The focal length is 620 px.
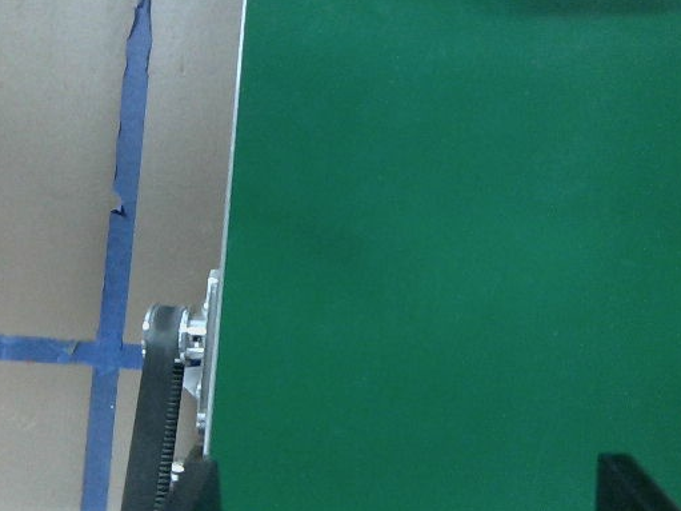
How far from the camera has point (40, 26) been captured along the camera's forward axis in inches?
9.83

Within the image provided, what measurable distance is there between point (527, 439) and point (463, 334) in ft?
0.12

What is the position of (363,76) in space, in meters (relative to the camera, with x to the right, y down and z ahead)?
(0.007, -0.053, 0.182)

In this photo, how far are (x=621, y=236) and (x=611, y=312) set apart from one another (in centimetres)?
2.3

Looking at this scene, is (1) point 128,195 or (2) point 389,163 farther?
(1) point 128,195

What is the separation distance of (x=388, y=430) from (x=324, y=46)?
0.375ft

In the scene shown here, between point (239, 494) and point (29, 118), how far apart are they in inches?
6.72

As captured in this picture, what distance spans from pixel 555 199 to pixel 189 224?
14.2 cm

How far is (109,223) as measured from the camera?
0.815ft

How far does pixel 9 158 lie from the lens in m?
0.25

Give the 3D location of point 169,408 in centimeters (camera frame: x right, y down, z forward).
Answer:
(-5.5, 5.0, 20.3)

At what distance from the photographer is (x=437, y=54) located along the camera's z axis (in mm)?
183

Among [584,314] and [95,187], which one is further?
[95,187]

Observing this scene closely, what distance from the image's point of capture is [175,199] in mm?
250

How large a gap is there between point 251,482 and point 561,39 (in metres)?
0.16

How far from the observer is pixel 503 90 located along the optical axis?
184 millimetres

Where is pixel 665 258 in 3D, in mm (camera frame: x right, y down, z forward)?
(99, 1, 185)

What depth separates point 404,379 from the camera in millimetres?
181

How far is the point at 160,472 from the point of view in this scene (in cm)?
19.9

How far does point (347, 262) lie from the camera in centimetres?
18.1
